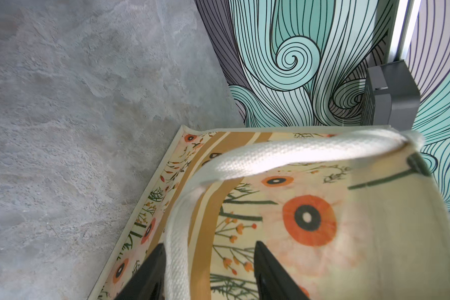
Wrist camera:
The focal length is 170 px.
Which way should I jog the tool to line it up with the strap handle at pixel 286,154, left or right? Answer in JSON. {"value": "right"}
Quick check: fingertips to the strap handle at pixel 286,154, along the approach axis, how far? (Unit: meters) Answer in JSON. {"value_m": 0.019}
